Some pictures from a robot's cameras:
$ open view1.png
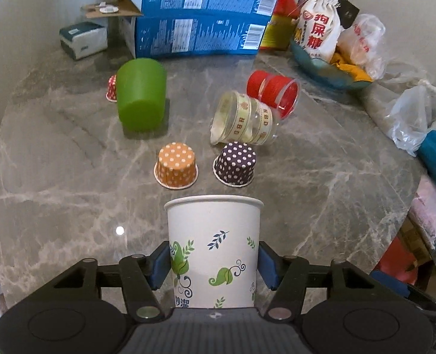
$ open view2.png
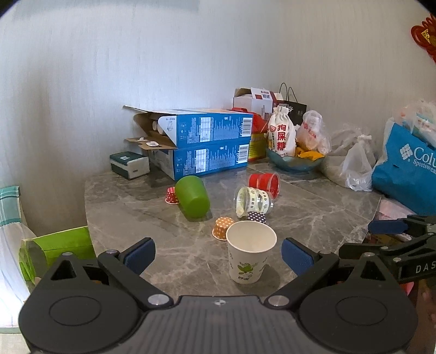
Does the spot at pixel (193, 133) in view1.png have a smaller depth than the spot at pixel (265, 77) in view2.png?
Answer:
Yep
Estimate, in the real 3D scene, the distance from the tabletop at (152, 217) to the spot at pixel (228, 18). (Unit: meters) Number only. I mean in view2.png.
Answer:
0.984
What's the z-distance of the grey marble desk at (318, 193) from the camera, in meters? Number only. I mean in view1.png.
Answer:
0.270
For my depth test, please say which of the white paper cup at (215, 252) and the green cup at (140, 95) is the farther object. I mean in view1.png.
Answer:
green cup
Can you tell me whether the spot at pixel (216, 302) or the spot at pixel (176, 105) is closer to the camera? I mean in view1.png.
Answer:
spot at pixel (216, 302)
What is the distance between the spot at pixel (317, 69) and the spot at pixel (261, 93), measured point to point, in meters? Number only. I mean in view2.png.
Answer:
0.400
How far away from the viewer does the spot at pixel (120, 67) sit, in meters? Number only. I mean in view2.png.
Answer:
0.578
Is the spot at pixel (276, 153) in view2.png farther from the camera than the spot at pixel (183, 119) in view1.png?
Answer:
Yep
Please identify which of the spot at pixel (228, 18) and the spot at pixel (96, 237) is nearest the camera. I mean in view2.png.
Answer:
spot at pixel (96, 237)
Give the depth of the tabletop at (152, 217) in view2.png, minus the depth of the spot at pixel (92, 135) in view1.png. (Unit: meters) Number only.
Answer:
0.182
